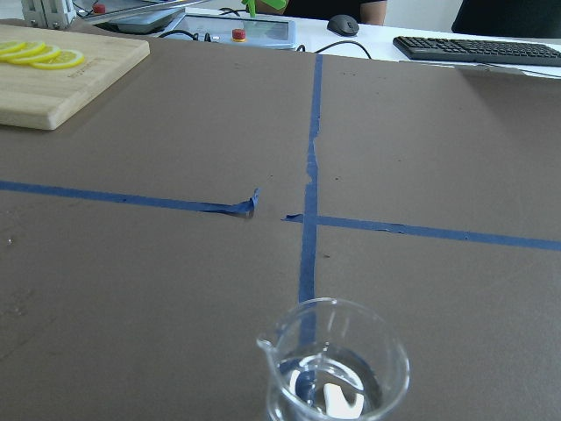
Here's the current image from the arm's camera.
<question>Can you tell how far the surface at (354, 338) is from the camera?
a) 138 millimeters
b) 219 millimeters
c) 87 millimeters</question>
<answer>b</answer>
<question>In this image, which is closer: the surface at (60, 315) or the surface at (529, 282)?
a) the surface at (60, 315)
b) the surface at (529, 282)</question>
<answer>a</answer>
<question>What's the z-distance of the surface at (379, 166) from the camera?
a) 167 millimeters
b) 801 millimeters
c) 366 millimeters
d) 1755 millimeters</question>
<answer>c</answer>
<question>How far does the surface at (16, 295) lie from the point of view of this shot?
a) 224 millimeters
b) 479 millimeters
c) 701 millimeters
d) 327 millimeters</question>
<answer>a</answer>
<question>Camera-to-surface at (363, 67) range?
a) 579 millimeters
b) 953 millimeters</question>
<answer>a</answer>
<question>What distance is there between the surface at (354, 338) and the surface at (60, 315)?
a) 259 millimeters
b) 158 millimeters</question>
<answer>b</answer>
<question>Please estimate how far the surface at (363, 67) lies from the surface at (379, 166).
a) 271 millimeters
b) 451 millimeters
c) 163 millimeters</question>
<answer>a</answer>
<question>What is the distance between the camera and the surface at (356, 60)?
a) 601 millimeters
b) 295 millimeters
c) 1221 millimeters
d) 145 millimeters</question>
<answer>a</answer>
